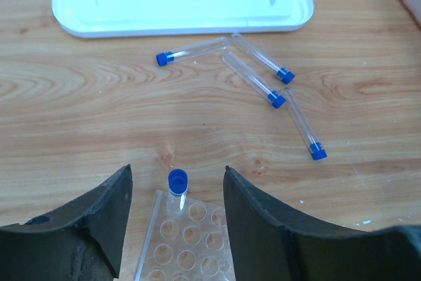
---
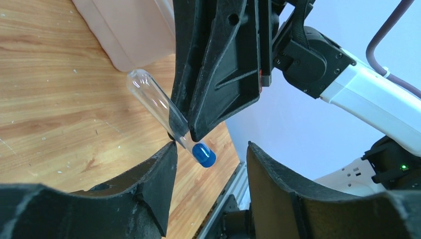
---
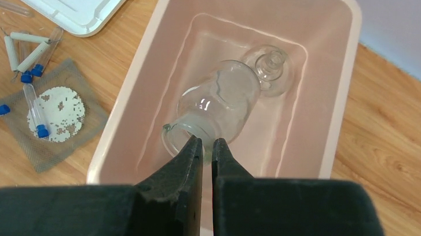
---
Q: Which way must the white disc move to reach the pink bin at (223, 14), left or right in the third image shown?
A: Right.
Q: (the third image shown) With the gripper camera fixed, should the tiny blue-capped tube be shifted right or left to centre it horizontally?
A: Right.
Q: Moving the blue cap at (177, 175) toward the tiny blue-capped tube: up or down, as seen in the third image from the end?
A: Up.
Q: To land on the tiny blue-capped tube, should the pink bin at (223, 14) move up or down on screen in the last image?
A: Down.
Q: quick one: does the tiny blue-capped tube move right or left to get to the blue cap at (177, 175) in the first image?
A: Left.
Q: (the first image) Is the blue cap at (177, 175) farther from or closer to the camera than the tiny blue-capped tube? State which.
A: Closer.
